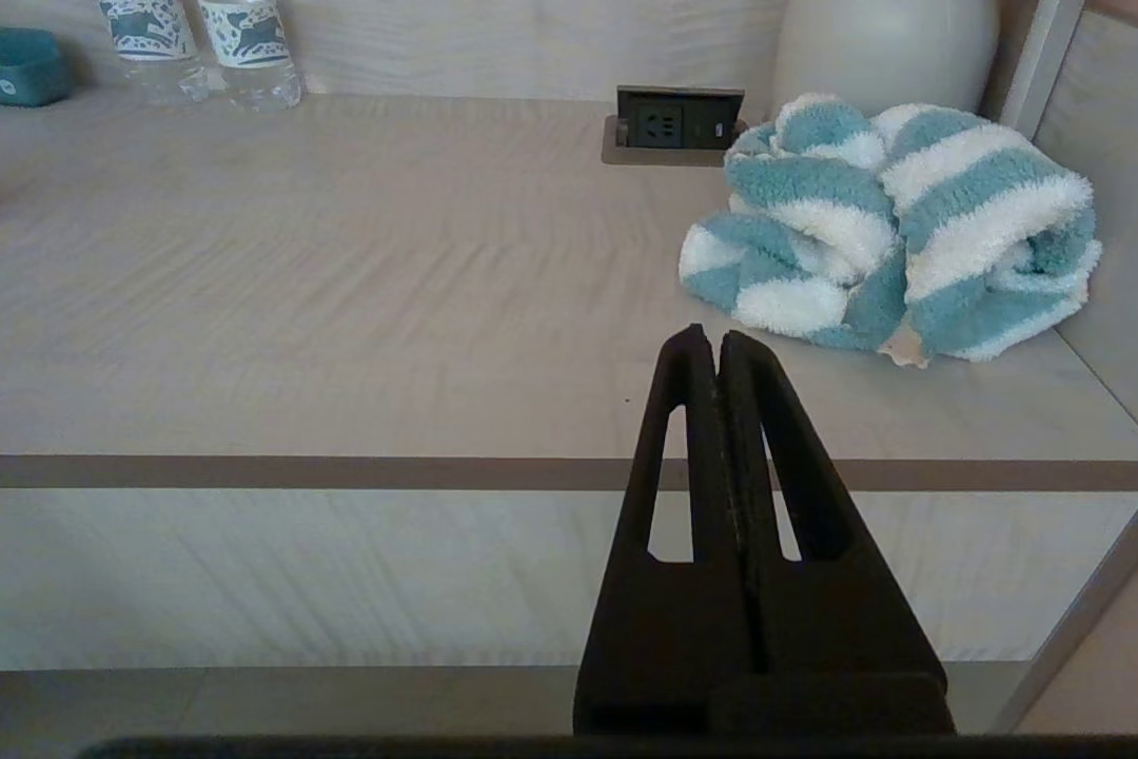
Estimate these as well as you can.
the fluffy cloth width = 5.4 inches.
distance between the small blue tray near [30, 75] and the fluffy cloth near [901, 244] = 31.5 inches.
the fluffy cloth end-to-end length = 7.7 inches.
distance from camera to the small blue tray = 24.8 inches.
